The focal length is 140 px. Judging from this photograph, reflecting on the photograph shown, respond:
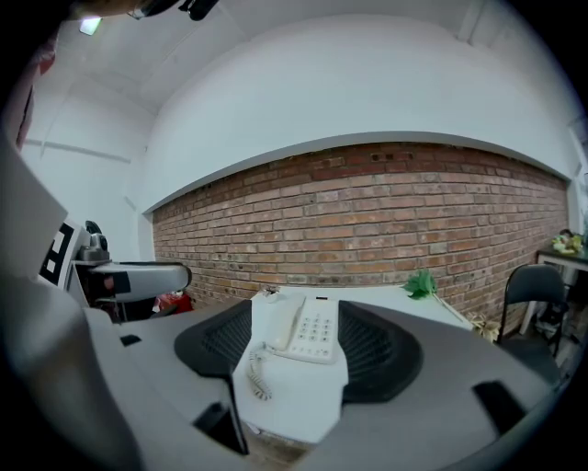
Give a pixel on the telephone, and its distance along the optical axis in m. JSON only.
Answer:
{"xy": [304, 330], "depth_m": 0.309}

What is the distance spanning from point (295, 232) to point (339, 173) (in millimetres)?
360

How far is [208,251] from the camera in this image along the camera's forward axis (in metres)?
0.903

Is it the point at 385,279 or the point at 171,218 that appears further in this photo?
the point at 171,218

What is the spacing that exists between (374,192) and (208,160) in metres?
0.934

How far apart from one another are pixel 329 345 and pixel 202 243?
1.023 meters

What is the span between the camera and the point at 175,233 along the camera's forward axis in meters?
1.056

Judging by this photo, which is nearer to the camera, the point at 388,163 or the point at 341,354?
the point at 341,354

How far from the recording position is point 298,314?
355 millimetres

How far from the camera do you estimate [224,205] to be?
0.841 m

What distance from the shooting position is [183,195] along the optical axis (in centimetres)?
100.5

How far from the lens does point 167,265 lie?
0.168m

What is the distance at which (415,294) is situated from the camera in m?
0.412

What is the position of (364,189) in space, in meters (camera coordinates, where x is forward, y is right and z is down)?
(0.585, 0.325, -0.201)

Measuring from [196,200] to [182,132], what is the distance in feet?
2.079

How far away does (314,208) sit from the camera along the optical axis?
0.660 meters

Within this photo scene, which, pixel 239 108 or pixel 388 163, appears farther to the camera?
pixel 239 108

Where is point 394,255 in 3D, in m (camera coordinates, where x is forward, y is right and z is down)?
(0.546, 0.458, 0.099)
